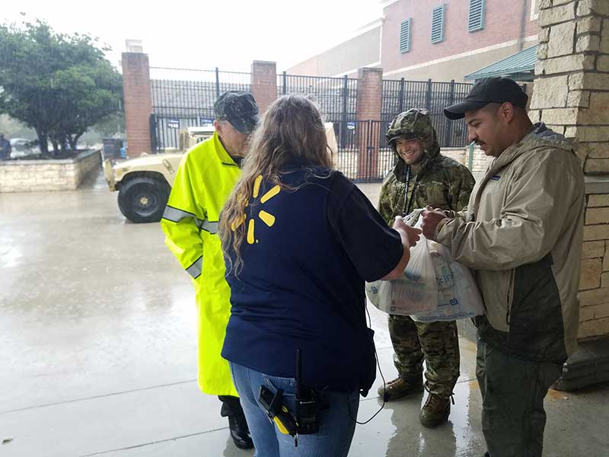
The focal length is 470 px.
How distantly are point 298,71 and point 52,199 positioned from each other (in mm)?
41085

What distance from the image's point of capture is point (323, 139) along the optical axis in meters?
1.43

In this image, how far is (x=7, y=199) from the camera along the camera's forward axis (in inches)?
460

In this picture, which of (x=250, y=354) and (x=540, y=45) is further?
(x=540, y=45)

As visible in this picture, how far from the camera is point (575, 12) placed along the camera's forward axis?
2.74m

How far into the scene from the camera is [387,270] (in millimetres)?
1293

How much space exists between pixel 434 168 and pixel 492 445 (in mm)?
1414

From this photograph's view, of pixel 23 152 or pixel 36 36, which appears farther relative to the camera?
pixel 23 152

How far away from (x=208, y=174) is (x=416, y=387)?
1854 millimetres

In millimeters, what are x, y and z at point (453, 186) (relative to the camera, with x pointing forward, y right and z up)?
(2570, 822, 233)

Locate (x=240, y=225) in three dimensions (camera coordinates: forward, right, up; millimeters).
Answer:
(1389, -190, 8)

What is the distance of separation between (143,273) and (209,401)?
10.3 feet

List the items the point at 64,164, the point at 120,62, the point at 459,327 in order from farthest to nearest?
the point at 120,62
the point at 64,164
the point at 459,327

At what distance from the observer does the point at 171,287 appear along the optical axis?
208 inches

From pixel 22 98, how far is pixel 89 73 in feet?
7.10

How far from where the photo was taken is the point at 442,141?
18.3 meters

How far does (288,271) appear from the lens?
128 centimetres

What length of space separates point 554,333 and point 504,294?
23 cm

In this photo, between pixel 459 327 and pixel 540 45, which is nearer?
pixel 540 45

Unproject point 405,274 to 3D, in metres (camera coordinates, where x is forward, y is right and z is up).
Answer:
(1.88, 0.41, -0.19)

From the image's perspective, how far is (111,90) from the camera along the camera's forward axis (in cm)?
1633

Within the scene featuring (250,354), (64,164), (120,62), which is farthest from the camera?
(120,62)

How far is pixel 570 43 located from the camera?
279 centimetres
